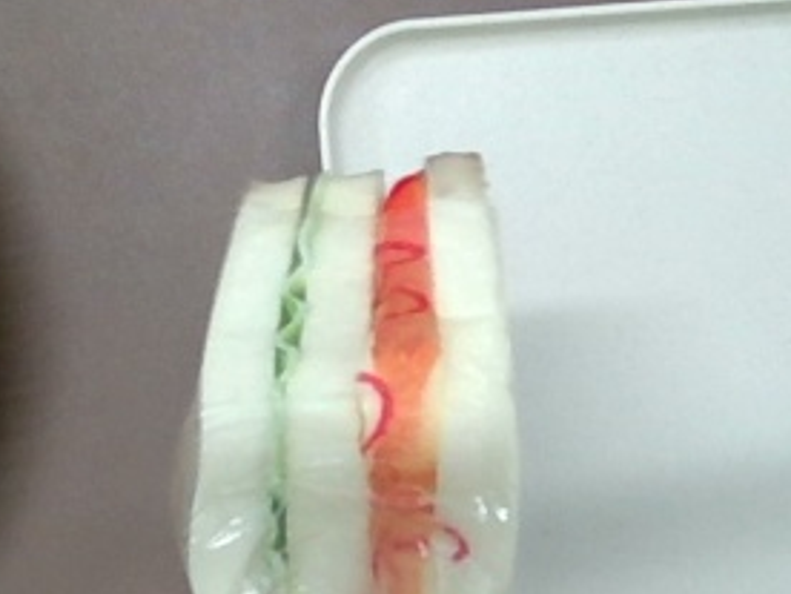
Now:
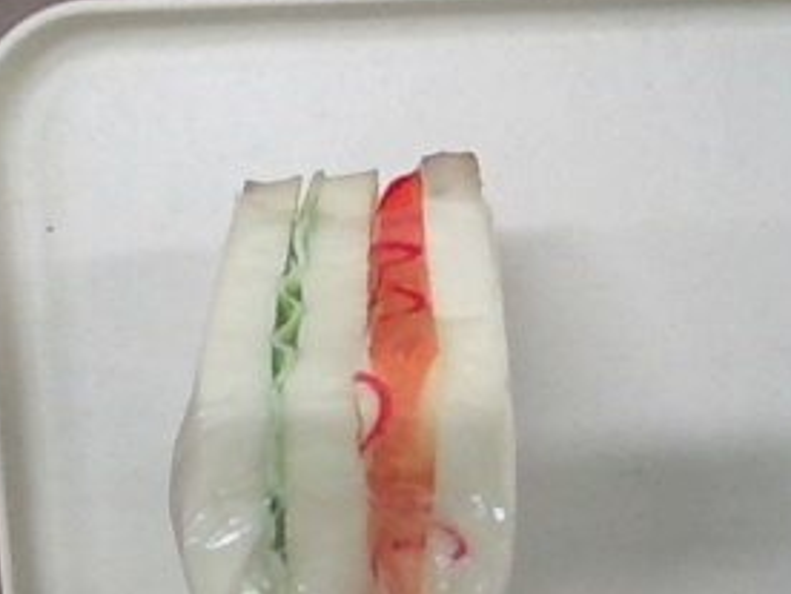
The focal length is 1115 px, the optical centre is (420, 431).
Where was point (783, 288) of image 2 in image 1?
out of view
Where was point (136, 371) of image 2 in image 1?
hidden
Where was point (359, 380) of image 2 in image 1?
moved
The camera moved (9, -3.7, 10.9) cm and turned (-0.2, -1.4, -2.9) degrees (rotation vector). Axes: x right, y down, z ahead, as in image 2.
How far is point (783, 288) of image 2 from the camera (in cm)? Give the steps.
Match in image 1: out of view, so can't triangulate
Estimated depth ≈ 27.9 cm
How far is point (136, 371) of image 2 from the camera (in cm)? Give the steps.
Match in image 1: hidden, so can't triangulate
Estimated depth ≈ 28.3 cm
